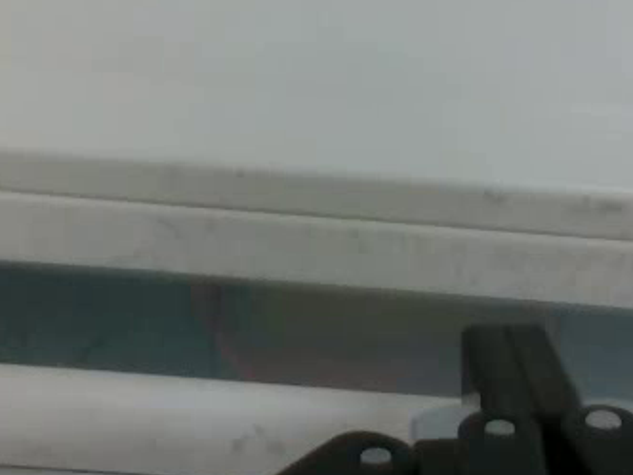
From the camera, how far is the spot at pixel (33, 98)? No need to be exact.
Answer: 24 centimetres
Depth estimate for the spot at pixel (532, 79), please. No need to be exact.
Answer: 24 centimetres
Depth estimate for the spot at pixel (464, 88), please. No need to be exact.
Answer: 24 centimetres
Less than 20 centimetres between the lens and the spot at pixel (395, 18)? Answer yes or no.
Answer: no
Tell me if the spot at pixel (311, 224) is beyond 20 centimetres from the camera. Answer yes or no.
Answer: yes
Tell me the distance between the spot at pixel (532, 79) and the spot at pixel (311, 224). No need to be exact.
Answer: 6 centimetres
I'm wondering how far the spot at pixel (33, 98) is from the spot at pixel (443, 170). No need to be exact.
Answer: 9 centimetres
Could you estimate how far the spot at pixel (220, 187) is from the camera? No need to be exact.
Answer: 24 centimetres
